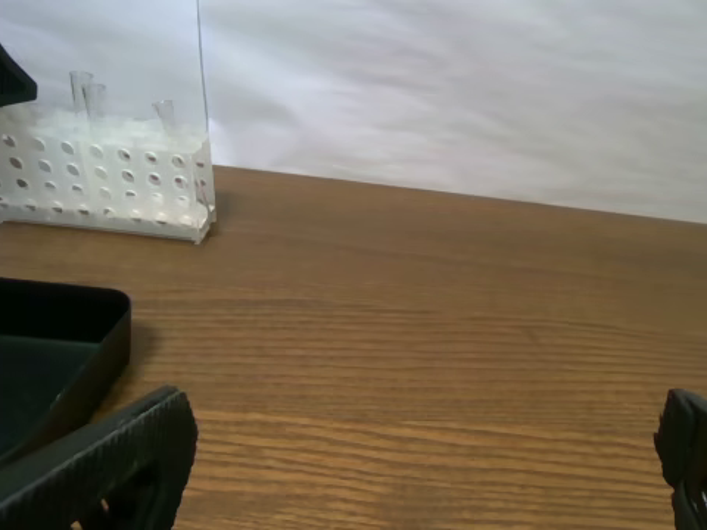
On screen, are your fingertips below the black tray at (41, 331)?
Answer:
yes
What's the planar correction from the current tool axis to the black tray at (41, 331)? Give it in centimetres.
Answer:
left: 26.1, down: 11.6
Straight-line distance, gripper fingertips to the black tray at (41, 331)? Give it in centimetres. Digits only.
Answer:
34.1
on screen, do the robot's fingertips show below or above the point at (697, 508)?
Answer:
above
